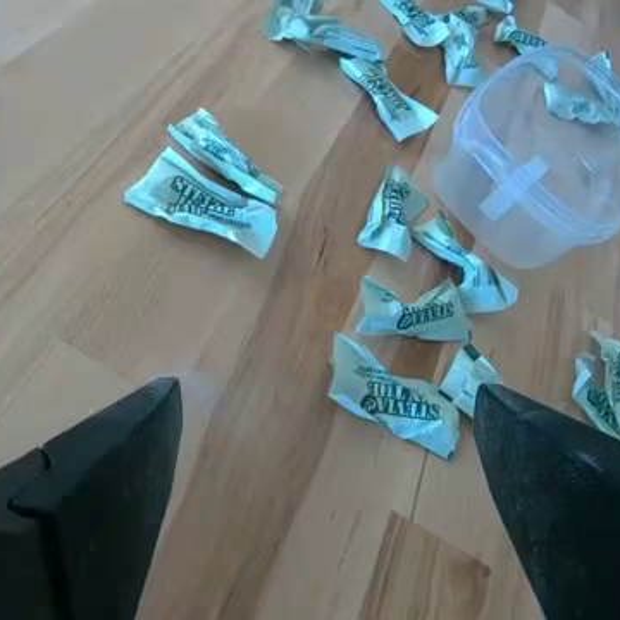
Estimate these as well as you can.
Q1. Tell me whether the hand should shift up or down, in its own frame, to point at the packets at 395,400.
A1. Down

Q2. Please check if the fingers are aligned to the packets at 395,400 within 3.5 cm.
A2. No

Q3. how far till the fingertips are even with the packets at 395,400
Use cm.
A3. Approximately 9.9 cm

